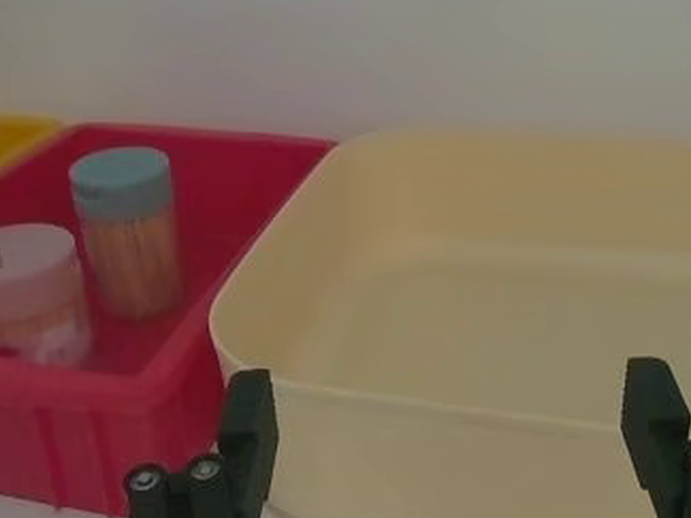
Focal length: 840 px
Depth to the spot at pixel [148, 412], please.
roughly 315 millimetres
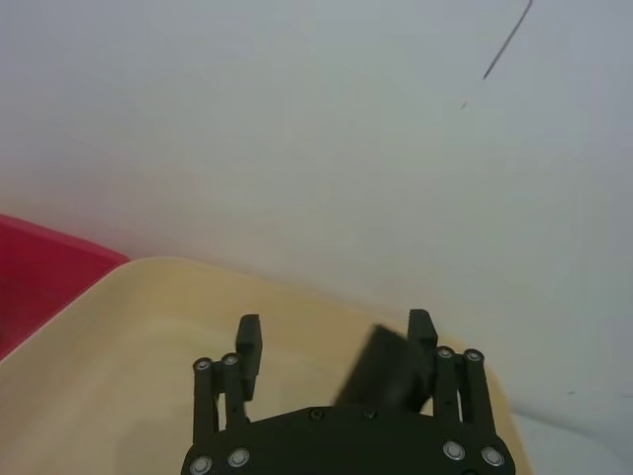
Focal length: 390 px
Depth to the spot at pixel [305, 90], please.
roughly 318 millimetres
